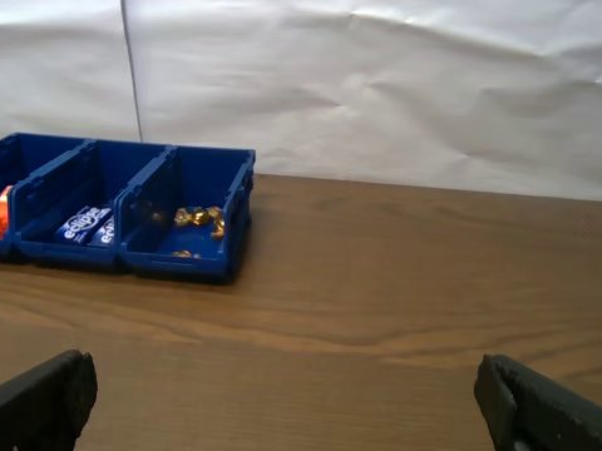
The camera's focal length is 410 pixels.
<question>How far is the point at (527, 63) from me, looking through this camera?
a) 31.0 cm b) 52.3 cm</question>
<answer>b</answer>
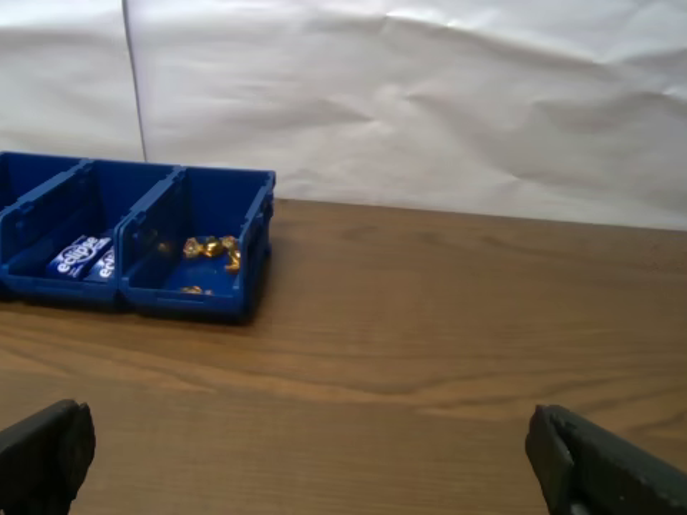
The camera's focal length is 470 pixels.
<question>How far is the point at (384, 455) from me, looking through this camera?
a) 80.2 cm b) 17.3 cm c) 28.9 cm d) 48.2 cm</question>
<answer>c</answer>
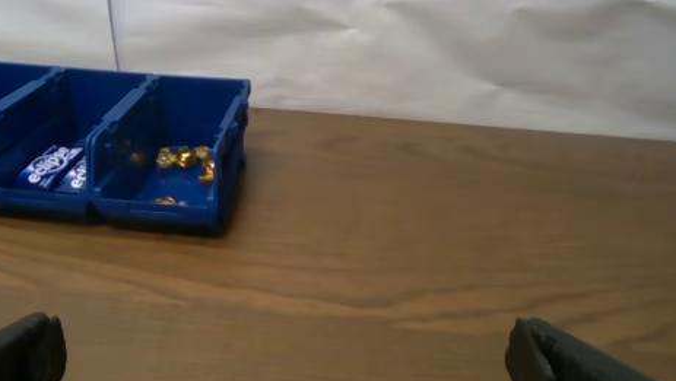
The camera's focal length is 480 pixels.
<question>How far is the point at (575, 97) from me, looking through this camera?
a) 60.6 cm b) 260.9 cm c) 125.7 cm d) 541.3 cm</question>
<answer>a</answer>
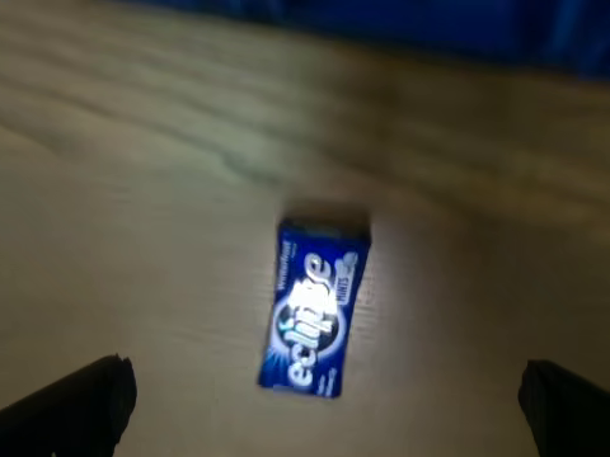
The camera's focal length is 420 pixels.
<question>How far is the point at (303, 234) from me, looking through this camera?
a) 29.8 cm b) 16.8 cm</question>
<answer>b</answer>
